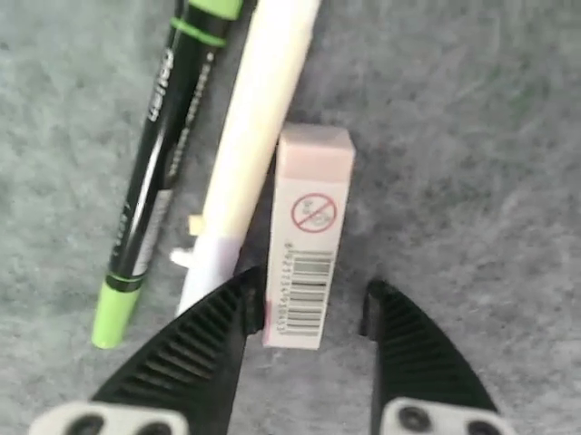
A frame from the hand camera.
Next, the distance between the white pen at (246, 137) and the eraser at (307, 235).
2.6 cm
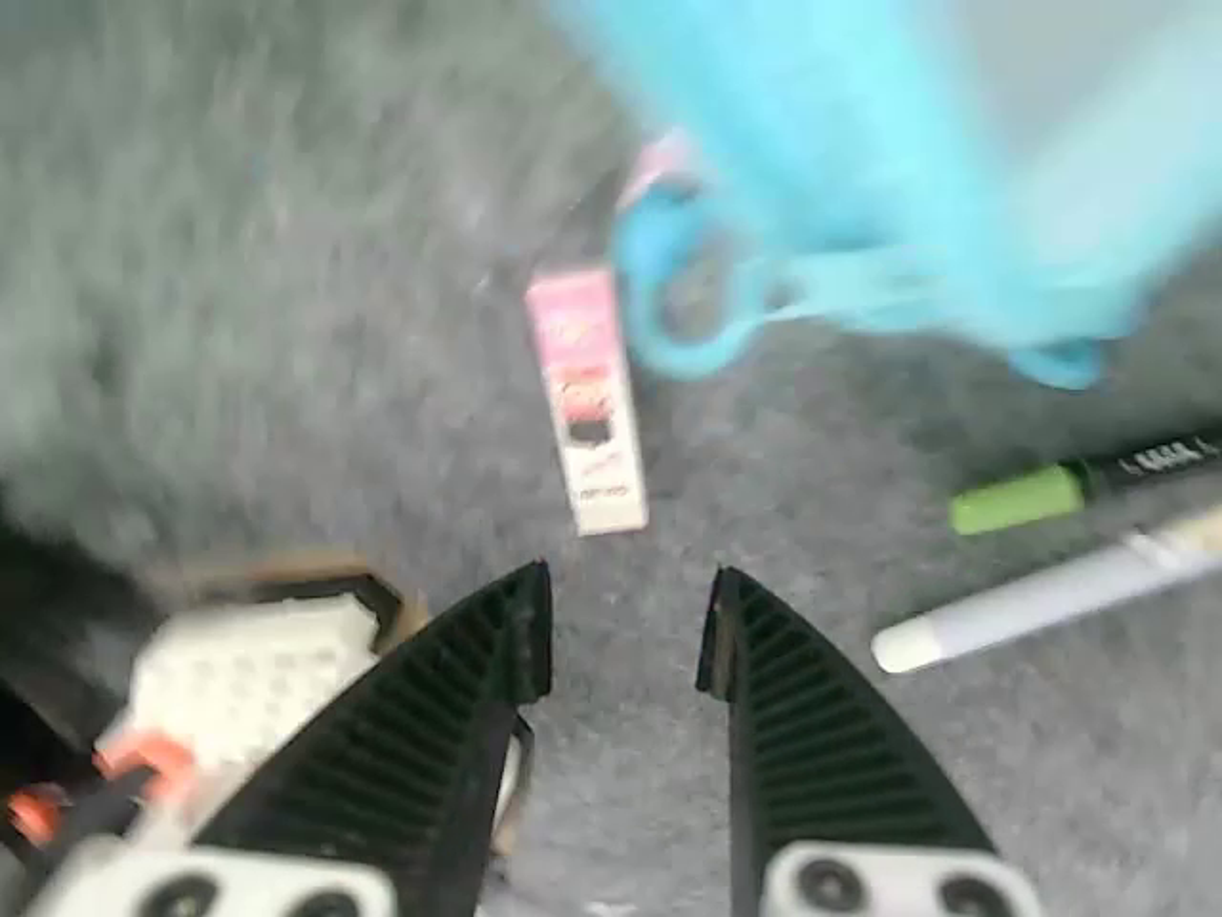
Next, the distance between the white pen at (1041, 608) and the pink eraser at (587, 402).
11.7 cm
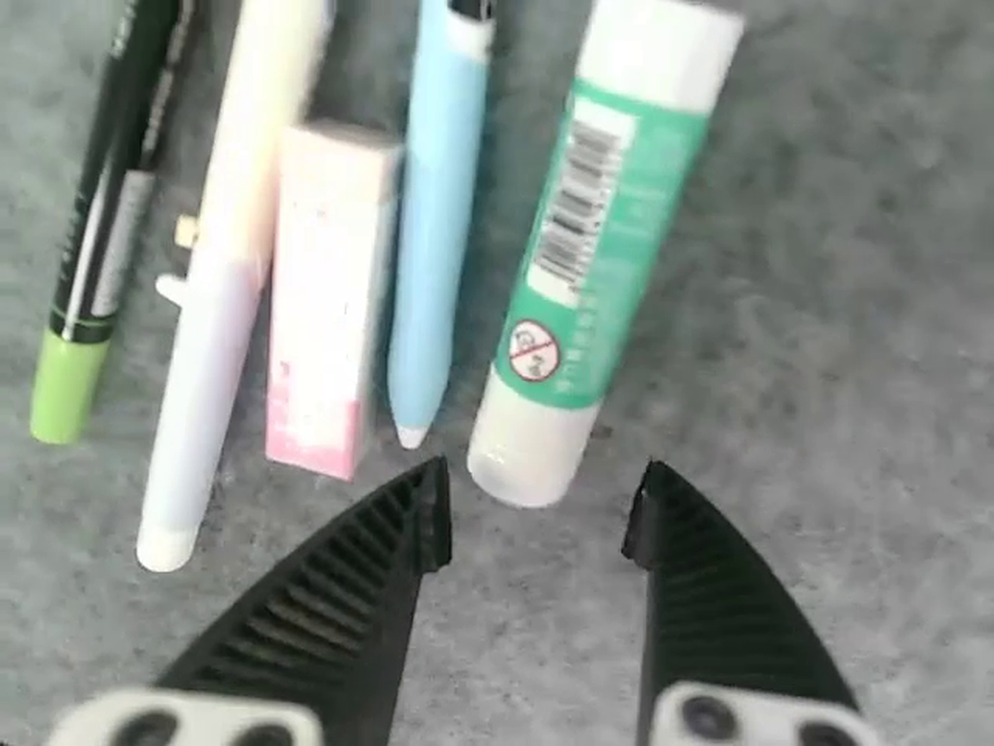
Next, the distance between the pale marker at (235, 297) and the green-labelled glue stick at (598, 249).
6.2 cm
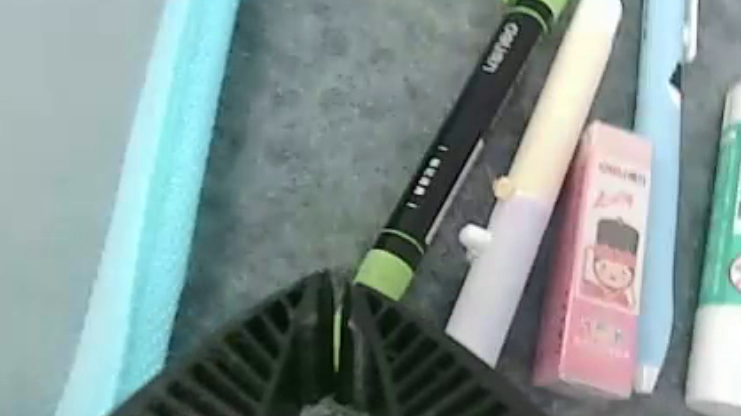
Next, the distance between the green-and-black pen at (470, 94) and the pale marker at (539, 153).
2.1 cm
